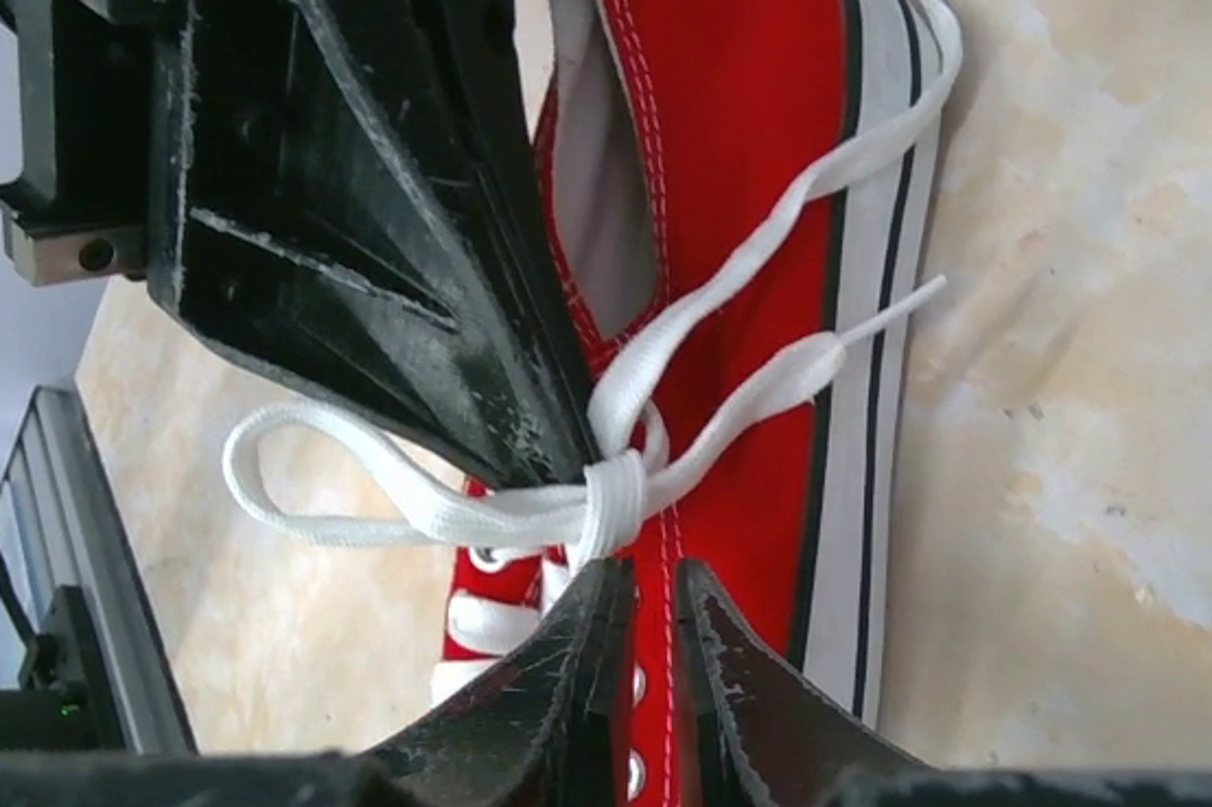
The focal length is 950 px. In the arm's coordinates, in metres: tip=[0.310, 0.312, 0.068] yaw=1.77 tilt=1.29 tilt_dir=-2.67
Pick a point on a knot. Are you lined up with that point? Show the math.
Knot: at (615, 475)
Going straight down, the gripper lands at: (834, 614)
Error right in the picture ≈ 0.000 m
Error up in the picture ≈ 0.015 m
Picture right, in the arm's axes = (cos(yaw), sin(yaw)) = (cos(1.77), sin(1.77)) = (-0.198, 0.980)
Picture up, in the arm's axes = (-sin(yaw), cos(yaw)) = (-0.980, -0.198)
Move = error right · picture right + error up · picture up = 0.000 · (-0.198, 0.980) + 0.015 · (-0.980, -0.198) = (-0.015, -0.003) m
Goal = tip + move = (0.310, 0.312) + (-0.015, -0.003) = (0.295, 0.309) m
Length of the move = √((-0.015)² + (-0.003)²) = 0.015 m
Lined up (within 0.02 m)? 0.015 < 0.02, so yes
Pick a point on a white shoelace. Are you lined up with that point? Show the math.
White shoelace: at (513, 523)
Going straight down, the gripper lands at: (834, 614)
Error right in the picture ≈ -0.015 m
Error up in the picture ≈ 0.008 m
Picture right, in the arm's axes = (cos(yaw), sin(yaw)) = (cos(1.77), sin(1.77)) = (-0.198, 0.980)
Picture up, in the arm's axes = (-sin(yaw), cos(yaw)) = (-0.980, -0.198)
Move = error right · picture right + error up · picture up = -0.015 · (-0.198, 0.980) + 0.008 · (-0.980, -0.198) = (-0.005, -0.016) m
Goal = tip + move = (0.310, 0.312) + (-0.005, -0.016) = (0.305, 0.296) m
Length of the move = √((-0.005)² + (-0.016)²) = 0.017 m
Lined up (within 0.02 m)? 0.017 < 0.02, so yes
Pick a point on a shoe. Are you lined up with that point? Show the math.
Shoe: at (758, 64)
Going straight down, the gripper lands at: (834, 614)
Error right in the picture ≈ 0.017 m (measured parallel to the ground, though from here the point appears left of the landing spot)
Error up in the picture ≈ 0.094 m
Picture right, in the arm's axes = (cos(yaw), sin(yaw)) = (cos(1.77), sin(1.77)) = (-0.198, 0.980)
Picture up, in the arm's axes = (-sin(yaw), cos(yaw)) = (-0.980, -0.198)
Move = error right · picture right + error up · picture up = 0.017 · (-0.198, 0.980) + 0.094 · (-0.980, -0.198) = (-0.095, -0.002) m
Goal = tip + move = (0.310, 0.312) + (-0.095, -0.002) = (0.215, 0.310) m
Length of the move = √((-0.095)² + (-0.002)²) = 0.095 m
Lined up (within 0.02 m)? 0.095 ≥ 0.02, so no
